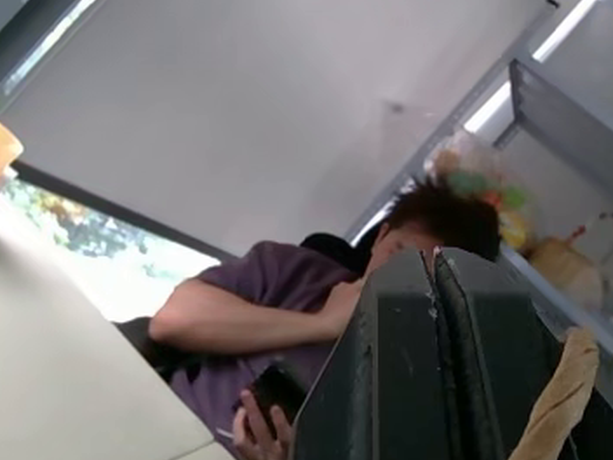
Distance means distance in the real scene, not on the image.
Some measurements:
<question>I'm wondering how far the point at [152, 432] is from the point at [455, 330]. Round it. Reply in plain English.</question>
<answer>Straight line: 58 cm.</answer>
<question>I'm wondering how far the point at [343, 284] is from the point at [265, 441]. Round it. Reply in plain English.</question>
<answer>Straight line: 31 cm.</answer>
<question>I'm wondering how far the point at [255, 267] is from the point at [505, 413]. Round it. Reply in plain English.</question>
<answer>Straight line: 113 cm.</answer>
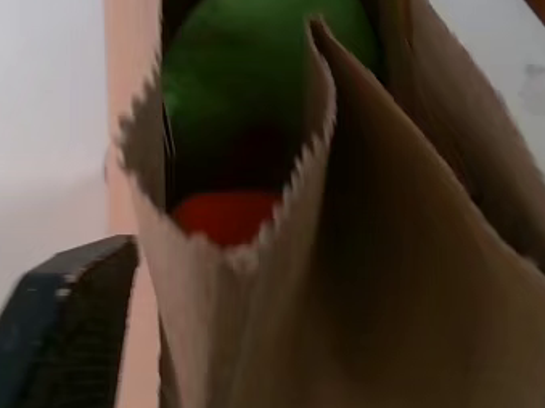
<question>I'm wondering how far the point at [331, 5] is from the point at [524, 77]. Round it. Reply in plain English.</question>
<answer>Straight line: 33 cm.</answer>
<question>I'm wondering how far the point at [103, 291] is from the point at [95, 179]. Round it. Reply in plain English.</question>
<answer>Straight line: 20 cm.</answer>
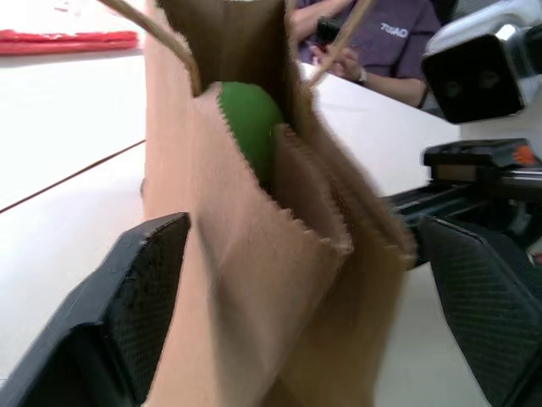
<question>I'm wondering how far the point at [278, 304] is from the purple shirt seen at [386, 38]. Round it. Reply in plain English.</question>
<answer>Straight line: 102 cm.</answer>
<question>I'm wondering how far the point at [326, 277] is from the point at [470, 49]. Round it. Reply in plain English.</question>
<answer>Straight line: 14 cm.</answer>
